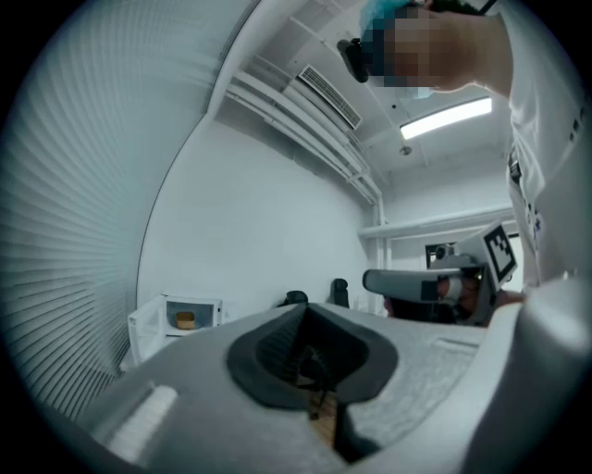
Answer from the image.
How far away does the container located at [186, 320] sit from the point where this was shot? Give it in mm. 808 mm
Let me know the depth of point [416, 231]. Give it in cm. 228.3 cm
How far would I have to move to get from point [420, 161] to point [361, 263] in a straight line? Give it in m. 2.657 m
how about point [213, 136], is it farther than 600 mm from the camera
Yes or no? yes
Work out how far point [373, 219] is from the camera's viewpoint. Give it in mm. 3129 mm
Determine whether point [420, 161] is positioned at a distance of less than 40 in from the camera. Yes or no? no
